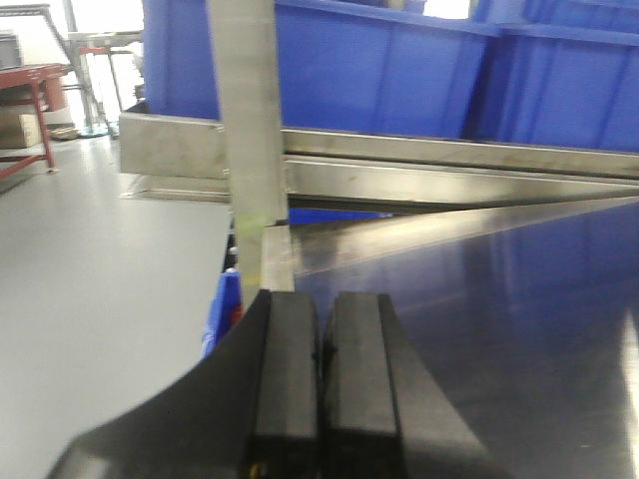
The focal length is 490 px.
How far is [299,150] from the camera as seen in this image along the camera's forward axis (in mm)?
584

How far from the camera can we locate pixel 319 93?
0.638 meters

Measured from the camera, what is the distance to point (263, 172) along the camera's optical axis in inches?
20.70

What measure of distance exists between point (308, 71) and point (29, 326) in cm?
155.7

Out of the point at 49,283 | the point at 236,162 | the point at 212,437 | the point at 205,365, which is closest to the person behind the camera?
the point at 212,437

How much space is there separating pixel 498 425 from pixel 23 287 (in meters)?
2.079

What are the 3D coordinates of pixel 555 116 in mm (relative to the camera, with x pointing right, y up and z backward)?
(322, 132, -646)

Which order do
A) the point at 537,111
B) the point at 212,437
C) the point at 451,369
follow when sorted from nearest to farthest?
1. the point at 212,437
2. the point at 451,369
3. the point at 537,111

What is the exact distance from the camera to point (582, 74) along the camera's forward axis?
0.631 metres

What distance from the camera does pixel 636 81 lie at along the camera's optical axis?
527 mm

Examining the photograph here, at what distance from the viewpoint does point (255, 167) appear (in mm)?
522

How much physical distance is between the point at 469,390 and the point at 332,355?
0.797ft

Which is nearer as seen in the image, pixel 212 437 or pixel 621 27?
pixel 212 437

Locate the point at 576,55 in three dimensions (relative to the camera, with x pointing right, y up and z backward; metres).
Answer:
(0.337, 0.204, -0.622)

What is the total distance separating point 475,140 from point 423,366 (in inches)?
26.54

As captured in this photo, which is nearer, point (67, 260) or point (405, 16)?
point (405, 16)

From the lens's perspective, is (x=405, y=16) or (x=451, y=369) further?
(x=405, y=16)

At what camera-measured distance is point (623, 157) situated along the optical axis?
644 millimetres

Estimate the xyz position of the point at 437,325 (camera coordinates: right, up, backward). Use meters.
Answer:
(0.097, -0.080, -0.369)

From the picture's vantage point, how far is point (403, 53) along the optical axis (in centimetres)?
62.5

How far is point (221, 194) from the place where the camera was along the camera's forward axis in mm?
610

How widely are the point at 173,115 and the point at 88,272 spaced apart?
5.491 feet

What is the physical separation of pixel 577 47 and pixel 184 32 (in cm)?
48.5
